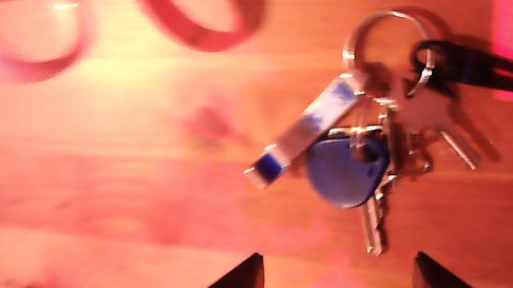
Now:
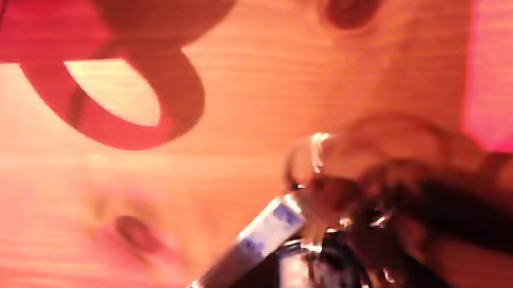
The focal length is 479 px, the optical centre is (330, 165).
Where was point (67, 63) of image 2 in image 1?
out of view
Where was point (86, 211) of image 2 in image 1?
[174, 104]
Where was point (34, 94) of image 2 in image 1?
[139, 10]
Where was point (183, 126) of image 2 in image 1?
[250, 30]
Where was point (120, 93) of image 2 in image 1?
[205, 6]
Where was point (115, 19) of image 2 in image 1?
out of view
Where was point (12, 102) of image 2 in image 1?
[122, 18]
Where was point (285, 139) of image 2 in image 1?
[327, 37]
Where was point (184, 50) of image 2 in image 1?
out of view
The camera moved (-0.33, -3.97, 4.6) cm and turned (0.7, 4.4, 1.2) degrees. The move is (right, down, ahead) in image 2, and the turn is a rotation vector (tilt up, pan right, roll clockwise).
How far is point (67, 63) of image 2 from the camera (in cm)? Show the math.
In image 1: out of view, so can't triangulate
Estimated depth ≈ 15.1 cm
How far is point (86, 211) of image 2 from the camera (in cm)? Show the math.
In image 1: (174, 104)
Lens distortion: small
Without the rotation = (174, 104) rotated by (-0.7, -4.4, -1.2) degrees = (131, 112)
Shift in y = 112 - 211 = -99 px
Pixels from centre = 112 - 165 = -53 px
Depth = (focal length × move down - pixels from centre × move ahead) / shift = (479 × (-3.97) - (-53) × 4.6) / (-99) = (-1901.63 - (-243.8)) / (-99) = -1657.83 / (-99) = 16.7 cm
